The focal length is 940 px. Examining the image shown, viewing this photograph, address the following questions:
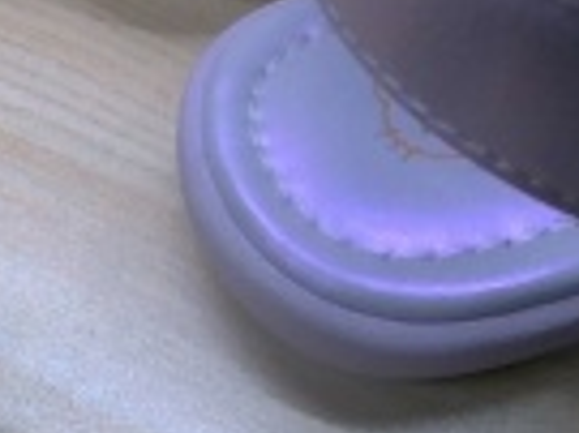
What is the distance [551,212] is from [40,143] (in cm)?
6.5

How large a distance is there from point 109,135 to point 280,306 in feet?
0.132

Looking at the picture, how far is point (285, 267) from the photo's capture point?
9.8 cm

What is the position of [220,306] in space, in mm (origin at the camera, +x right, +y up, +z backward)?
(-8, -11, -111)

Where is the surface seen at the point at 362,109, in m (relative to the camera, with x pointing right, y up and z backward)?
(0.008, 0.012, -0.108)

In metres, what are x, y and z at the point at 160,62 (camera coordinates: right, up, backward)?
(-0.018, 0.021, -0.131)

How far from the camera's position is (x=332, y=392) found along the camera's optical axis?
10.5 centimetres

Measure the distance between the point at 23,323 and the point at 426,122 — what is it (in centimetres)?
6.0

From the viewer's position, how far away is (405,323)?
9.6 centimetres

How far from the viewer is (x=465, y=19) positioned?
0.212ft

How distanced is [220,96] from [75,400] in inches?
1.52

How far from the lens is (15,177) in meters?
0.120

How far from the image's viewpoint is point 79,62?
0.131 meters

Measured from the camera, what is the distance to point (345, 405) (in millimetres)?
104

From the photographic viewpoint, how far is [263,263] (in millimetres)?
99

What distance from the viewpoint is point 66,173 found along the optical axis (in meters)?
0.121

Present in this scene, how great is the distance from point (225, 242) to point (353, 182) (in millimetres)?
15
